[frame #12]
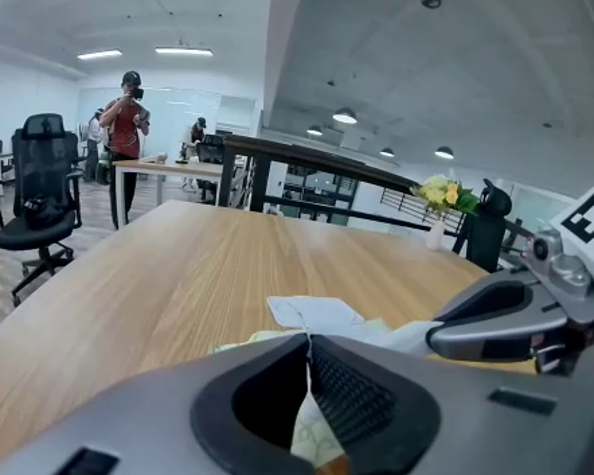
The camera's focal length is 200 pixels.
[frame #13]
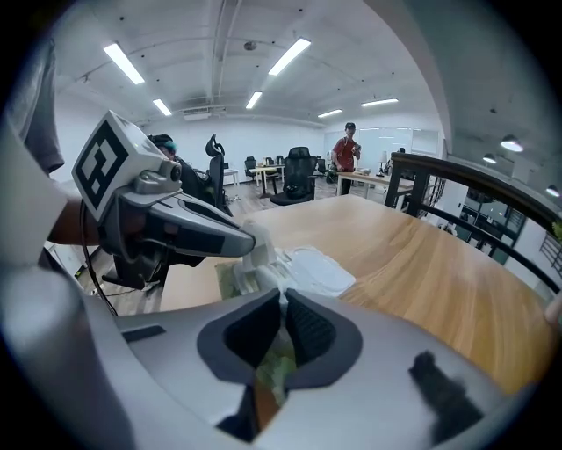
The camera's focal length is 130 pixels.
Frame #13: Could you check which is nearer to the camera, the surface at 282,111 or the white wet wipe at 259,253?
the white wet wipe at 259,253
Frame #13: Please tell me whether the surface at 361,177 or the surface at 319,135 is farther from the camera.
the surface at 319,135
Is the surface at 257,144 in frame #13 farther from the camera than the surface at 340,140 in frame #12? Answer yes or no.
no
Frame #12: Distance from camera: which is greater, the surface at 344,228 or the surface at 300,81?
the surface at 300,81
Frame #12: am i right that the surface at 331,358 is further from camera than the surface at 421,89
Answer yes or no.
no
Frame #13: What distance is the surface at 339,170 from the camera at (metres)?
about 2.03 metres
